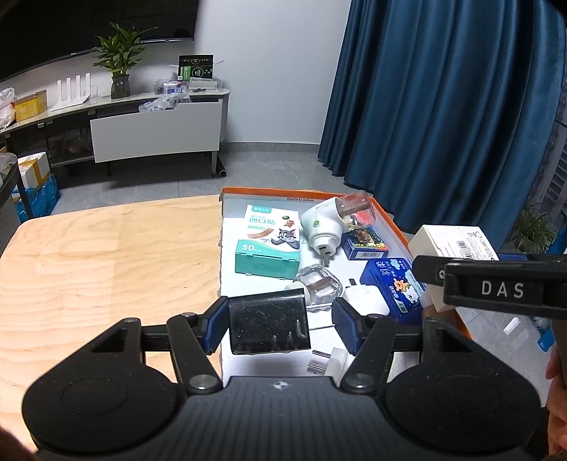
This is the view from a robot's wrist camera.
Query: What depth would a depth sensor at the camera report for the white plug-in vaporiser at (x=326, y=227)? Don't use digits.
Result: thirty-two centimetres
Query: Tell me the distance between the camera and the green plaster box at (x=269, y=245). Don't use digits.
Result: twenty-nine centimetres
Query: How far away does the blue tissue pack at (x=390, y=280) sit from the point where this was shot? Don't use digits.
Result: twenty-seven centimetres
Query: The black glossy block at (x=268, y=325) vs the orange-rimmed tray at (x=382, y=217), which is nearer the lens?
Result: the black glossy block
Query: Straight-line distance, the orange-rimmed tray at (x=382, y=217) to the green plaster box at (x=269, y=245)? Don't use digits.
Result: eighteen centimetres
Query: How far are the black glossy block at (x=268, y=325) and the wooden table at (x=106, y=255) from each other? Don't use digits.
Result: twenty-six centimetres
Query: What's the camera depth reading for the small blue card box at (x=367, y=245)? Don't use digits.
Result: thirty-four centimetres
